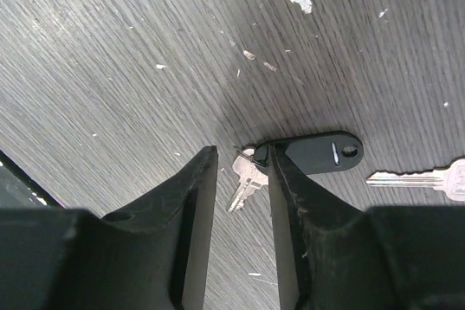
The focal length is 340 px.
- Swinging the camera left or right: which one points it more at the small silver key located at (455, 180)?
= right
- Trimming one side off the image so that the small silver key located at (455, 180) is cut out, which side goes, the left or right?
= right
